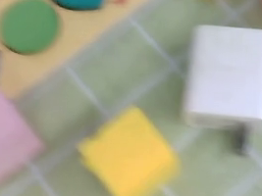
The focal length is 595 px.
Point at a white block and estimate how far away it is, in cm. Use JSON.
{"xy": [230, 72], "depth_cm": 32.0}
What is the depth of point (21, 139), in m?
0.315
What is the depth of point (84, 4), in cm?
36.4
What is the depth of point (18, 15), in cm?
36.1
